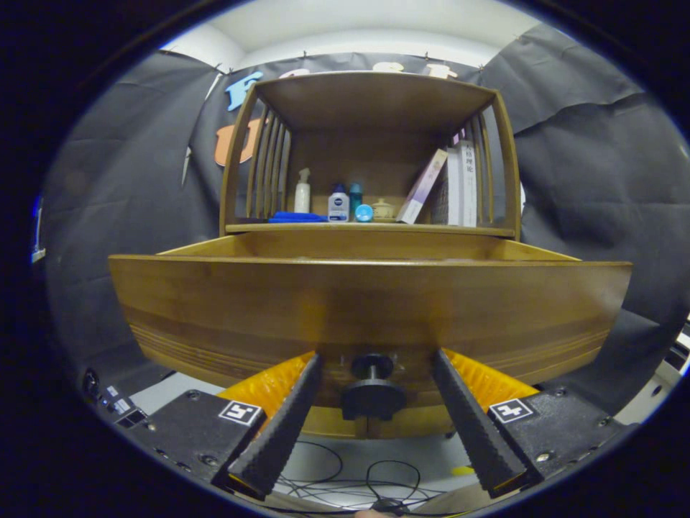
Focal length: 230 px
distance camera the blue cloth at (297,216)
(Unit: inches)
Estimated at 22.4 inches.

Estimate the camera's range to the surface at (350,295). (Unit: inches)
Estimated at 4.9 inches.

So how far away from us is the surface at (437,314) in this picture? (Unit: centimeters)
I'd estimate 12.3 centimeters.

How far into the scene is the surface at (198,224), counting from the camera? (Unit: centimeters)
Maybe 101.6 centimeters.

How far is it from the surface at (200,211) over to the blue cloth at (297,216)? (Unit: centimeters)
Around 80.1 centimeters, point to point.

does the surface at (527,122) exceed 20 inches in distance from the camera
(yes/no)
Yes.

